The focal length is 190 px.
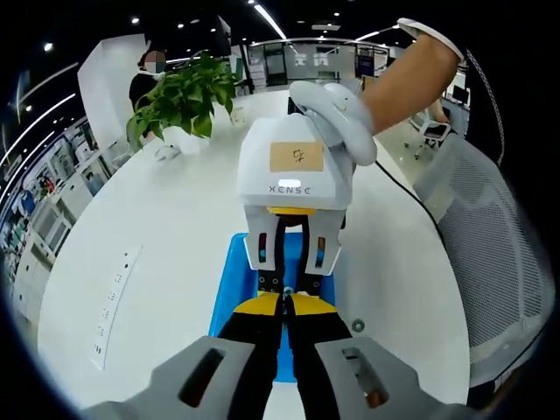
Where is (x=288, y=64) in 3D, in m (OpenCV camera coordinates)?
(0.146, -4.812, 4.670)

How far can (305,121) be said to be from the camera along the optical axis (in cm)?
8.9

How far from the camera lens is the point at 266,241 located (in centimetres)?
15.8

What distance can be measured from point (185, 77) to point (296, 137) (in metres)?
0.577

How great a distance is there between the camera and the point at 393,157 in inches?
71.21

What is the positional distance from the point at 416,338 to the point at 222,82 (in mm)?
699

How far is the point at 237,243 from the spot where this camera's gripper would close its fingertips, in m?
0.128

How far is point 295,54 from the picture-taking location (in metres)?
4.379

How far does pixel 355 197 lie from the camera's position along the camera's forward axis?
334 millimetres

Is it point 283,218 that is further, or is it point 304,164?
point 283,218

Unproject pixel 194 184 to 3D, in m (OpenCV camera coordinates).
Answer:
(-0.225, -0.068, 0.426)

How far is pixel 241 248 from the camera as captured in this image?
23.6 cm

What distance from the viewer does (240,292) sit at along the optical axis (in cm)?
21.5

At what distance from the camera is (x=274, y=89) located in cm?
501.9

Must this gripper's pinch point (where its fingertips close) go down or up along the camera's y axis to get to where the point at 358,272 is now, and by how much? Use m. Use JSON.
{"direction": "down", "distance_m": 0.025}

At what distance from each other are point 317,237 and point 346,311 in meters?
0.119

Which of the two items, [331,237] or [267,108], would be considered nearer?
[331,237]

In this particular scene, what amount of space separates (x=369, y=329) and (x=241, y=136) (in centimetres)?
65.1

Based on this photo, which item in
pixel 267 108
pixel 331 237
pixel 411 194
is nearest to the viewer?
pixel 331 237

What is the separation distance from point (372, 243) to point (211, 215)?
0.289 m

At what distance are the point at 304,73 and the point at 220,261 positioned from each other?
652.3 cm

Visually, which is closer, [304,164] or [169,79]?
[304,164]

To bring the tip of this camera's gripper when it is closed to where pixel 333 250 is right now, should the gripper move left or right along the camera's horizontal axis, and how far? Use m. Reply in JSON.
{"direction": "right", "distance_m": 0.039}

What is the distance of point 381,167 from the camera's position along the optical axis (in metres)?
0.395

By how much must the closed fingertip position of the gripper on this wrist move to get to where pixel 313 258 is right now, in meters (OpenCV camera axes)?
(0.022, -0.018, 0.038)

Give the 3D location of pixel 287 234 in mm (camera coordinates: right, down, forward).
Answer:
(4, 29, 225)

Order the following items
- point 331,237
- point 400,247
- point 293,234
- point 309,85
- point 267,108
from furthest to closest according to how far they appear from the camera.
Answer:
point 267,108 > point 400,247 > point 293,234 > point 331,237 > point 309,85
